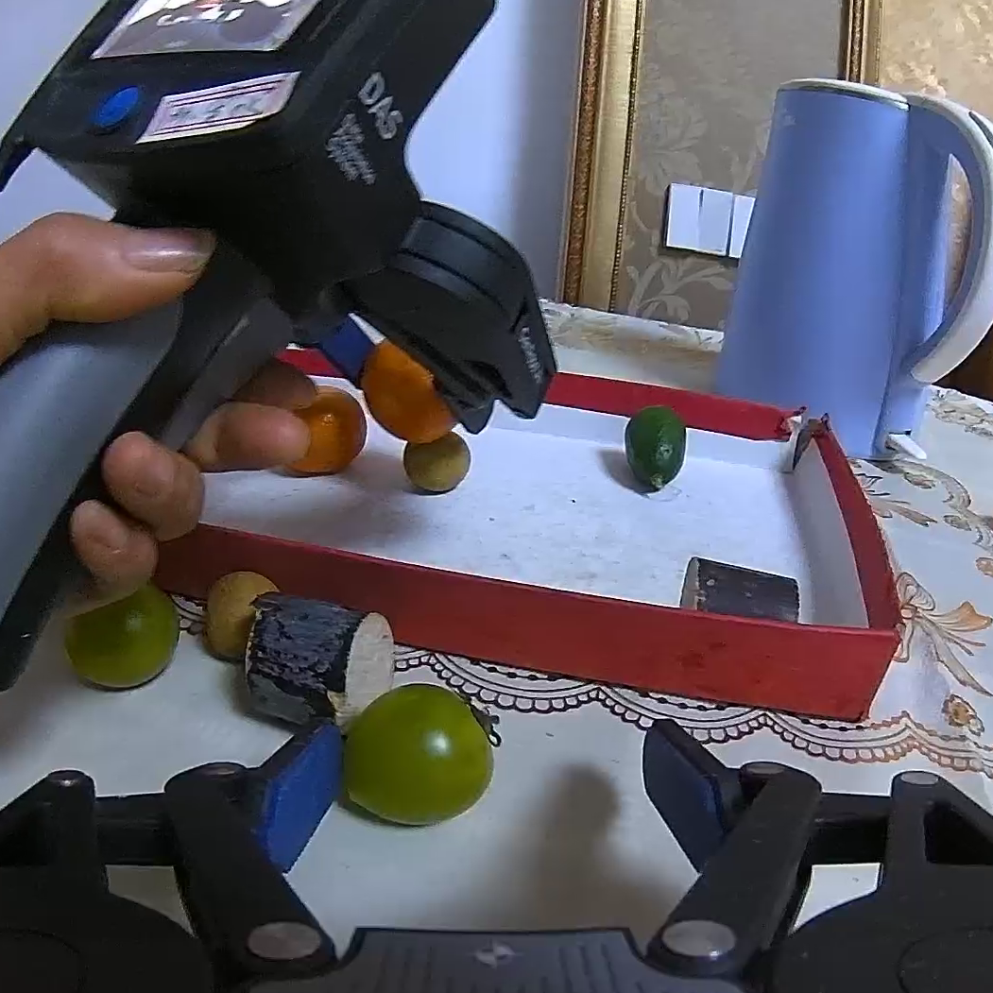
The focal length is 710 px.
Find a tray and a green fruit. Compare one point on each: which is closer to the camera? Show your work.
Tray: at (587, 562), depth ≈ 27.1 cm
Green fruit: at (419, 762), depth ≈ 15.3 cm
Depths: 15.3 < 27.1
Closer to the camera: green fruit
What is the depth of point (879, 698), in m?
0.21
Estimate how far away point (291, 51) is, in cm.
9.1
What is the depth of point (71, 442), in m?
0.11
